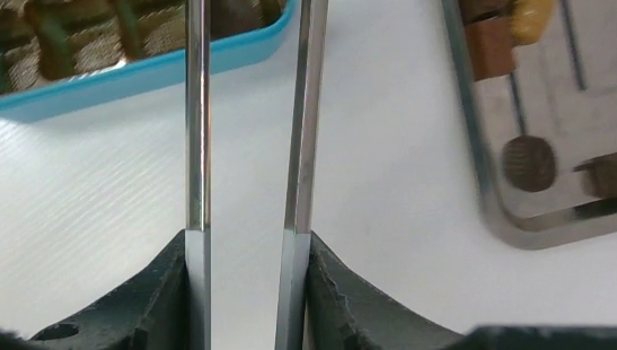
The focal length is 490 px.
### How far back from the lens is pixel (438, 34)?
(a) 32 cm (b) 15 cm (c) 7 cm
a

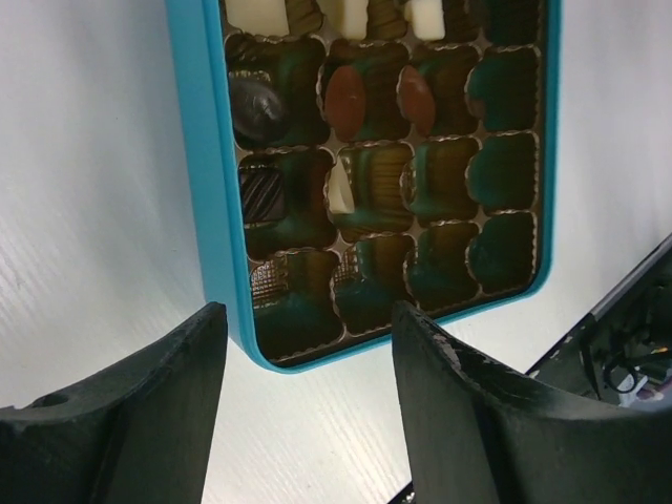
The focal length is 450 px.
### How far back from the lens is pixel (507, 69)?
(a) 24 cm (b) 12 cm
a

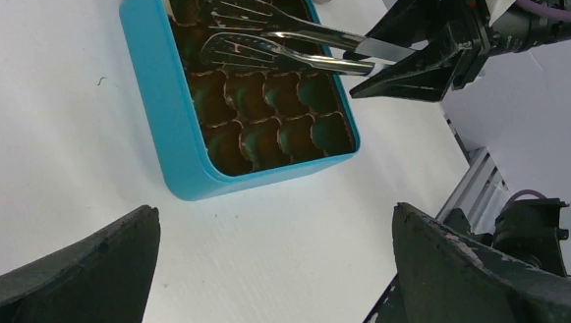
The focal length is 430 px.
### How far back from the lens is pixel (384, 27)?
(a) 24 cm (b) 36 cm
b

